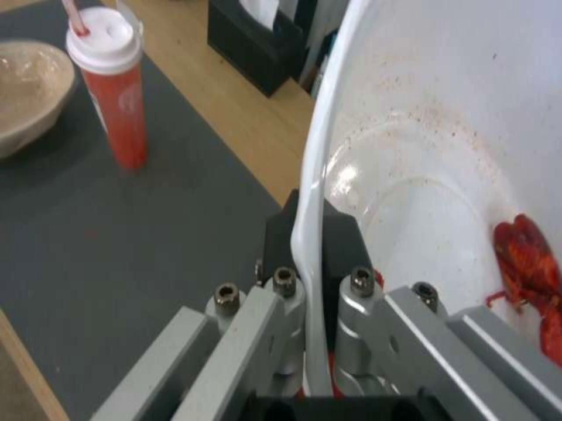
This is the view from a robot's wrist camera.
> Which is nearest the camera out of the spot at (82,17) and the spot at (185,254)? Reply in plain English.
Pretty sure it's the spot at (82,17).
> Is the spot at (189,58) further away from the camera than the spot at (164,111)?
Yep.
> Using depth, how far is the spot at (185,254) from the spot at (139,328)? A rough figure will do. Reply in plain English.
They're about 0.11 m apart.
> What depth does the camera see the spot at (9,223) at? A rough figure will do. Reply in plain English.
Close to 0.43 m.
> How far is it from the spot at (164,111) over to the spot at (81,180)? A rough figure will do. Reply in plain English.
It's about 0.19 m.
